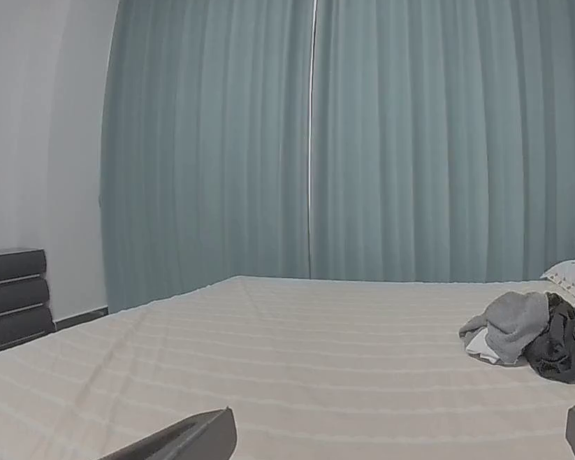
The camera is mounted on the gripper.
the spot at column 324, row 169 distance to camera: 203 cm
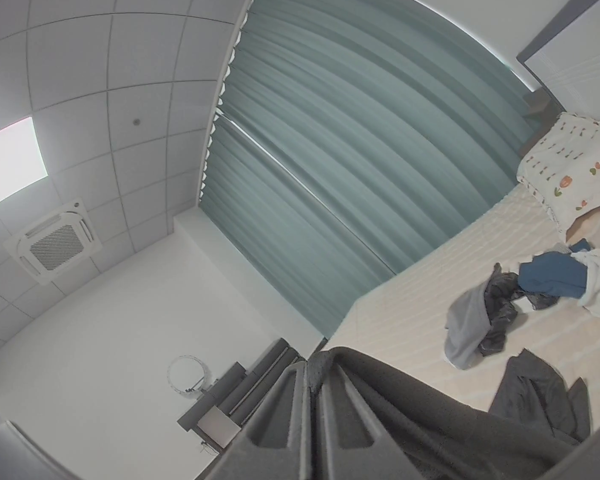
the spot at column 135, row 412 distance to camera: 183 cm
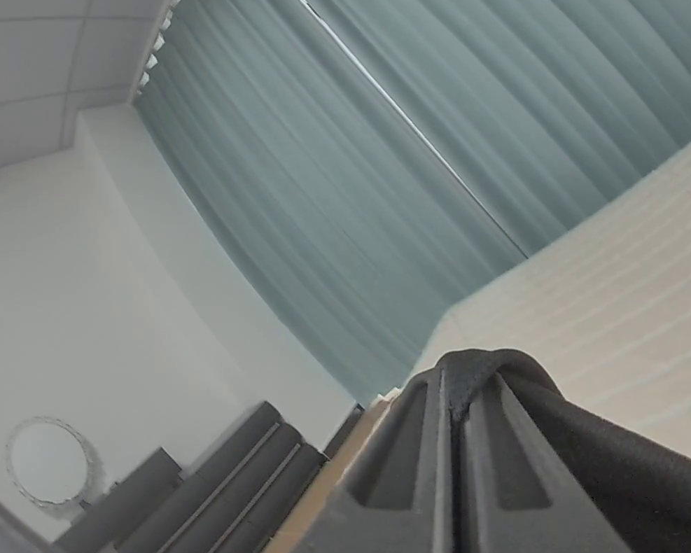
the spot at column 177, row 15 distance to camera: 198 cm
